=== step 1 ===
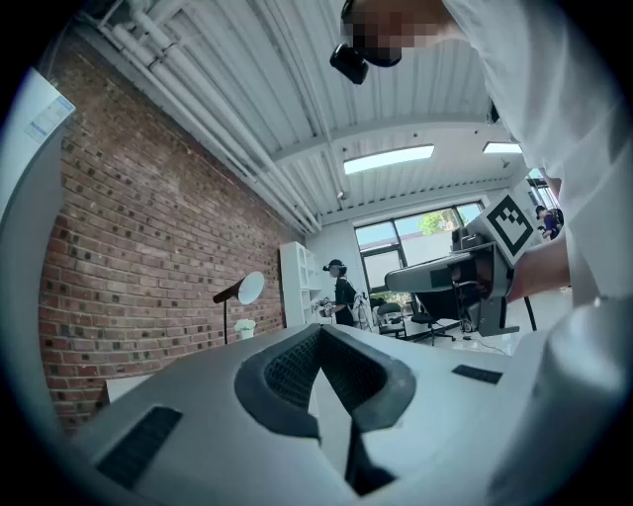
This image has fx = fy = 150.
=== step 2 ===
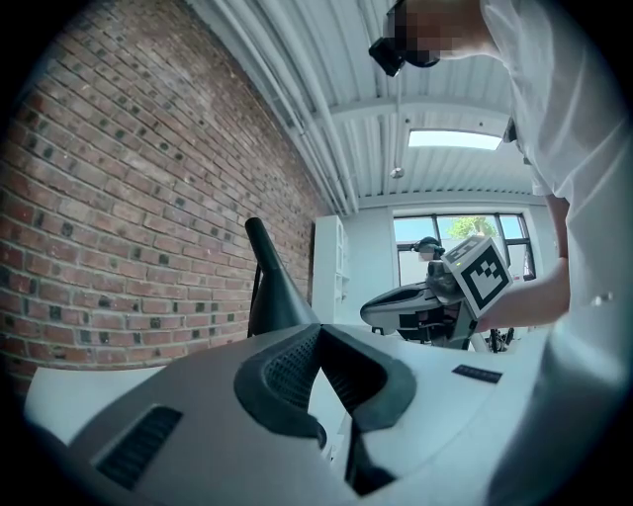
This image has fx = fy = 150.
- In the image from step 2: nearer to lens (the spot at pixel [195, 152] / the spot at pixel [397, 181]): the spot at pixel [195, 152]
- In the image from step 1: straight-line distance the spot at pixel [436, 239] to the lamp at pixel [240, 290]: 3.83 metres
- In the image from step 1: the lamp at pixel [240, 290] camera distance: 0.56 metres
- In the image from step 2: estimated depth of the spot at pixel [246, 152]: 0.79 metres
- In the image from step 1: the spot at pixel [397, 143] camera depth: 1.68 metres
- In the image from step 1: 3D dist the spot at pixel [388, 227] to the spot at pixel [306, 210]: 2.00 metres
